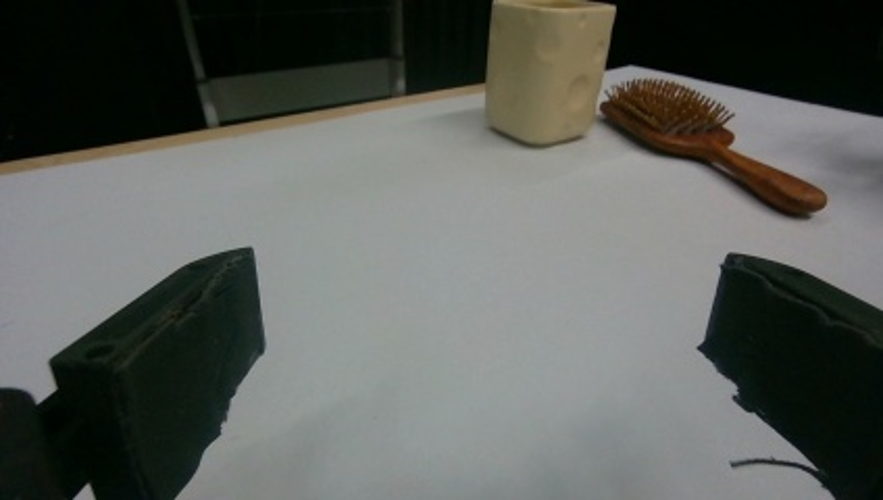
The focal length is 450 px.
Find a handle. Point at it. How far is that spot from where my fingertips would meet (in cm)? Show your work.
Where the fingertips would meet: pixel (479, 280), depth ~ 11.4 cm
Handle: pixel (786, 192), depth ~ 30.5 cm
Forward = object depth - fingertip depth = 30.5 - 11.4 = 19.1 cm
Right of the fingertips ~ 22.5 cm
Down from the fingertips ~ -4.7 cm
Distance = sqrt(forward**2 + right**2 + down**2) = sqrt(19.1**2 + 22.5**2 + (-4.7)**2) = 29.9 cm
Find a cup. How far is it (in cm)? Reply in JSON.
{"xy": [550, 34], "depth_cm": 34.7}
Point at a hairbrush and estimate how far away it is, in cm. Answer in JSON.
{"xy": [657, 109], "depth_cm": 41.1}
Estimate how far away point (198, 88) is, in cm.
153.8
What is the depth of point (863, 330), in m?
0.062
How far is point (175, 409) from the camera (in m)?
0.064
